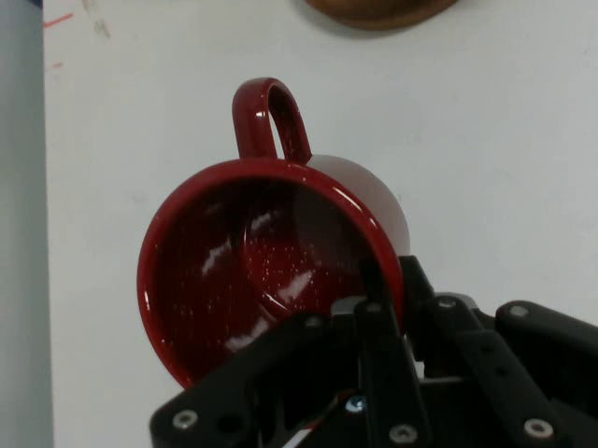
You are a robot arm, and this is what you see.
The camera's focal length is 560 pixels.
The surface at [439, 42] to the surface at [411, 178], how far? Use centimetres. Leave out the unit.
8.4
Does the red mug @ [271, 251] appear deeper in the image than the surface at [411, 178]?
no
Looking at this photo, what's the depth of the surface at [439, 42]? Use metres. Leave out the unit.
0.338
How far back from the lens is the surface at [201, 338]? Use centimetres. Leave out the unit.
21.8
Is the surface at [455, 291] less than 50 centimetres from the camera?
yes
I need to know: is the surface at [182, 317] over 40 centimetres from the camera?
no
